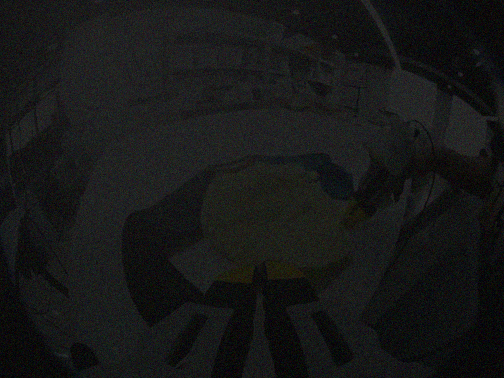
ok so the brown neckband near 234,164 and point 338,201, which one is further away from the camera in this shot brown neckband near 234,164
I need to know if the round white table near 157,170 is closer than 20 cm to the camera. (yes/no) No
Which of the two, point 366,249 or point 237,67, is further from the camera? point 237,67
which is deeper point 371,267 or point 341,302 point 371,267
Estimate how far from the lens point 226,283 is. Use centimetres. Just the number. 8.1
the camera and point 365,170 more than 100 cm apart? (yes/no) No
